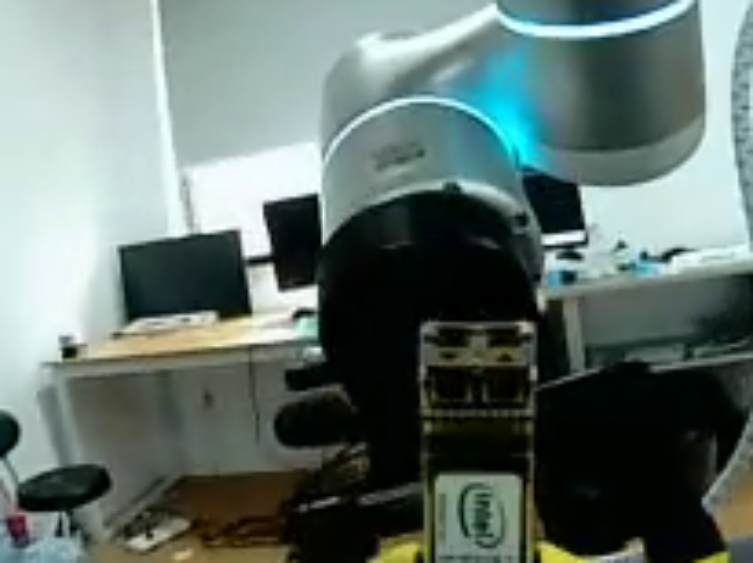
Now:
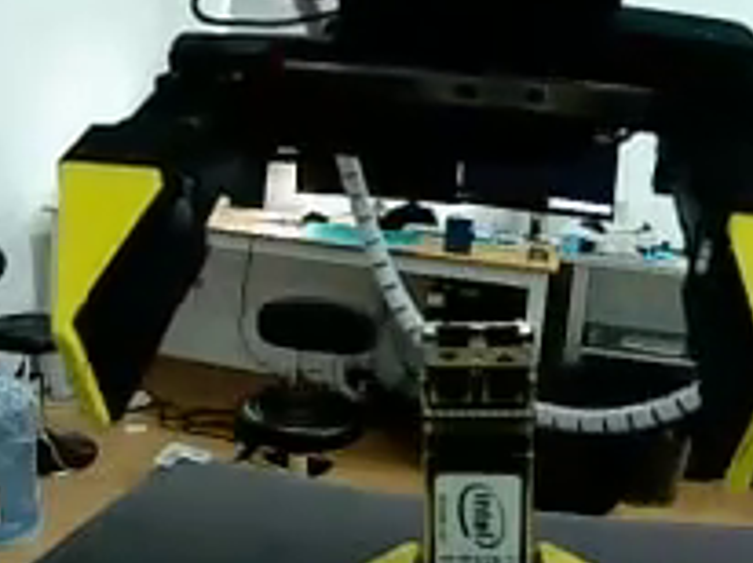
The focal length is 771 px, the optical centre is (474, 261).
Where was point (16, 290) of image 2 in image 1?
[35, 450]
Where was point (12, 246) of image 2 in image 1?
[22, 409]
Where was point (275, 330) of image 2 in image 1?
[294, 433]
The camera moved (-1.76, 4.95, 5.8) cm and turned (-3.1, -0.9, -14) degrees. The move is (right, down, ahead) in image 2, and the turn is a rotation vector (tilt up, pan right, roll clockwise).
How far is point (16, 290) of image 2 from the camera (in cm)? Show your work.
Same point in image 1: (35, 450)
Lens distortion: too large to triangulate
Estimated depth ≈ 236.4 cm
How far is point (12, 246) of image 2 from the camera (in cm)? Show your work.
Same point in image 1: (22, 409)
Lens distortion: too large to triangulate
Estimated depth ≈ 232.0 cm
